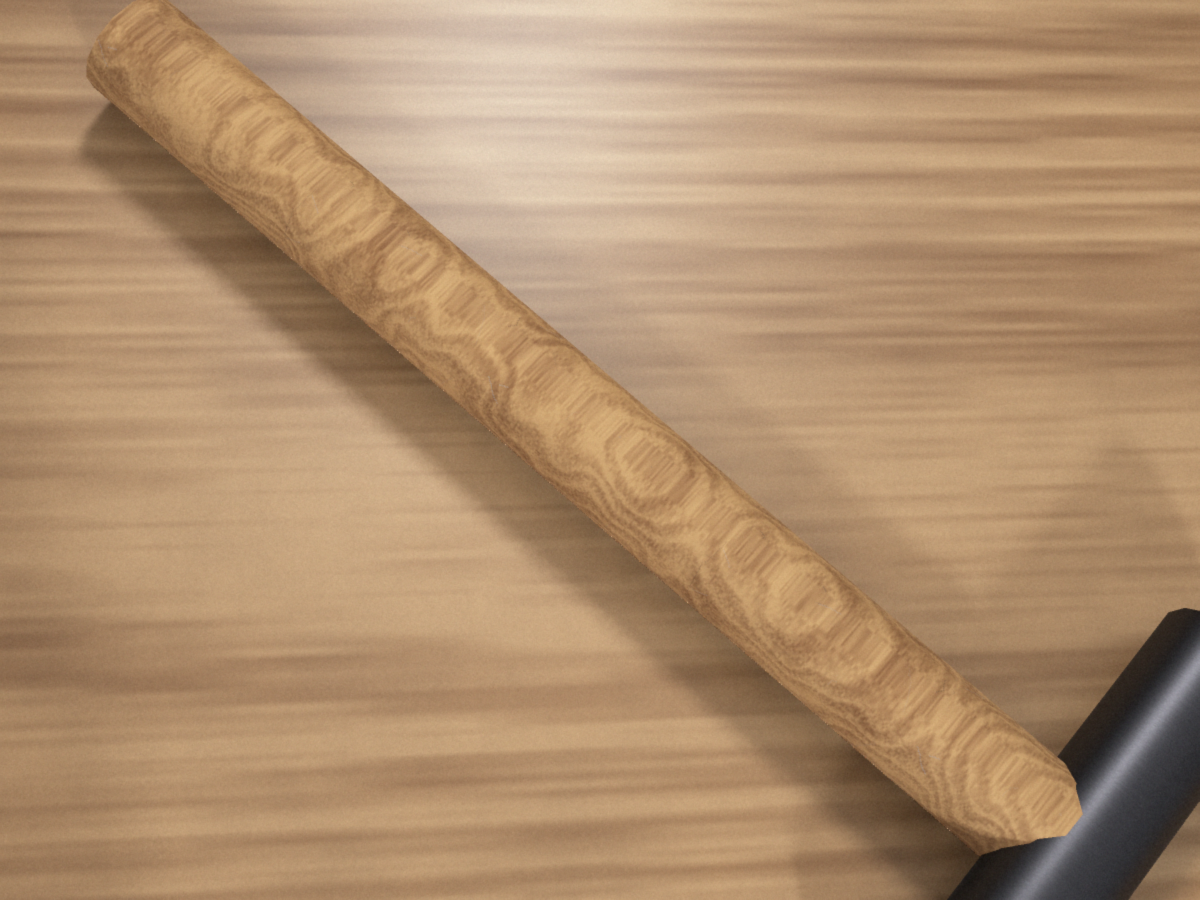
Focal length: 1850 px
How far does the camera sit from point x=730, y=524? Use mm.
Approximately 364 millimeters
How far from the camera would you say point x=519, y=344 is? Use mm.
Approximately 373 millimeters
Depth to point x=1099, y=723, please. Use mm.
Approximately 365 millimeters
